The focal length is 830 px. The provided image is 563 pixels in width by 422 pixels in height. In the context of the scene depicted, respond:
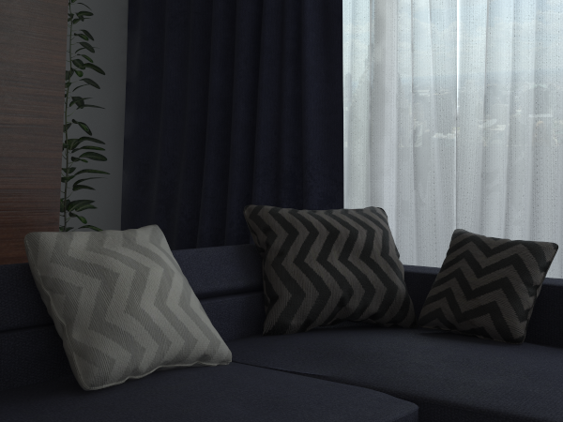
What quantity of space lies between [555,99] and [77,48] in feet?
8.95

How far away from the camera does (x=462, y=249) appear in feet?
9.59

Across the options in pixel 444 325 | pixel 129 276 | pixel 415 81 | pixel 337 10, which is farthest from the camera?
pixel 337 10

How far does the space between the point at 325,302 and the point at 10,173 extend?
4.46 ft

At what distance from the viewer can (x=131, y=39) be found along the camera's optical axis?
5010mm

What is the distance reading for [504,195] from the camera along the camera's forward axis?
11.8 feet

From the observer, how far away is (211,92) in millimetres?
4524

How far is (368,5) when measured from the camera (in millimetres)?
4045

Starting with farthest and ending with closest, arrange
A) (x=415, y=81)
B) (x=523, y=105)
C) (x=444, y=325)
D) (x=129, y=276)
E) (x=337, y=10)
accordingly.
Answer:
1. (x=337, y=10)
2. (x=415, y=81)
3. (x=523, y=105)
4. (x=444, y=325)
5. (x=129, y=276)

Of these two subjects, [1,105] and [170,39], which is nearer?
[1,105]

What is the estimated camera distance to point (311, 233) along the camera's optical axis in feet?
9.83

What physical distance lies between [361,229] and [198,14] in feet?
6.86

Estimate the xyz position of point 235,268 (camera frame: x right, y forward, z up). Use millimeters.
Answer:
(-158, 2940, -197)

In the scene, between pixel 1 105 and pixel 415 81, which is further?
pixel 415 81

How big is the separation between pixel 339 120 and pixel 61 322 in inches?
85.5

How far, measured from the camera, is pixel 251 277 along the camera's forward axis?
9.74 feet

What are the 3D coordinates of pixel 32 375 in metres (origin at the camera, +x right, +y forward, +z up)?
(-0.64, 2.28, -0.42)

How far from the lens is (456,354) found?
2446 millimetres

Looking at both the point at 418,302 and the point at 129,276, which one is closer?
the point at 129,276

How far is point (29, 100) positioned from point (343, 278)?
1.46 m

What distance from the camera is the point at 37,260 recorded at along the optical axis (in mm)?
2234

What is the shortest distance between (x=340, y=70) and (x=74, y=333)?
7.46ft

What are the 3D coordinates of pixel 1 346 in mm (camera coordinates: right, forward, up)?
(-702, 2209, -335)
